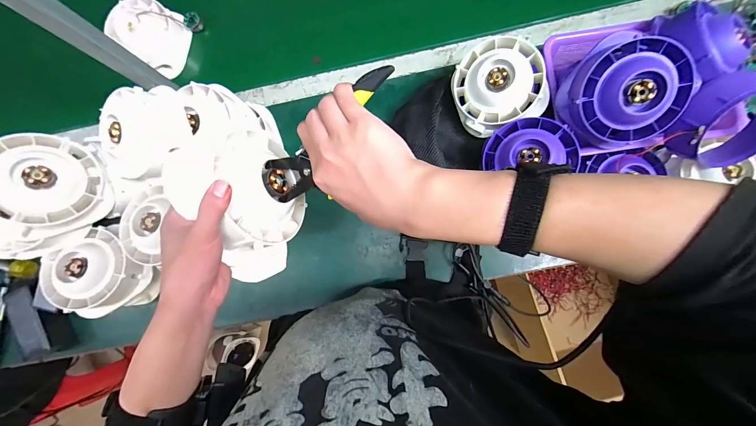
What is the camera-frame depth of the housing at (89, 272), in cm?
50.6
